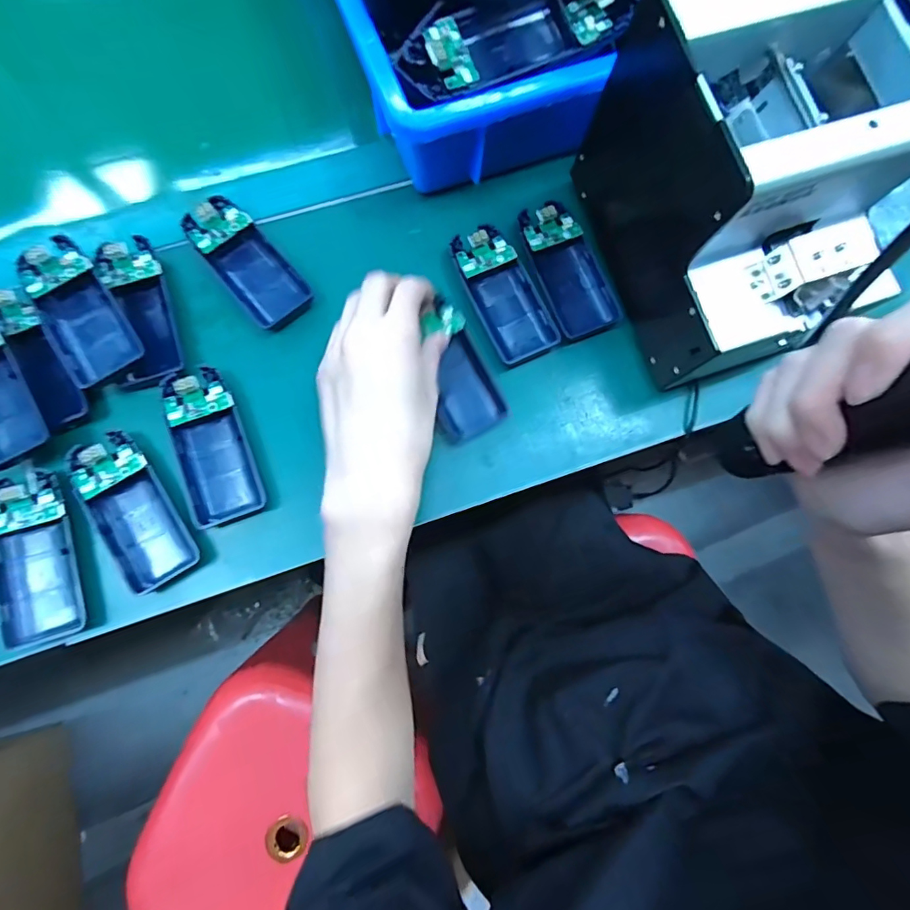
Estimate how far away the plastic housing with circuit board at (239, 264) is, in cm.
35.3
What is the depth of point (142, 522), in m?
0.304
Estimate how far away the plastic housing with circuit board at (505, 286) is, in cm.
35.3
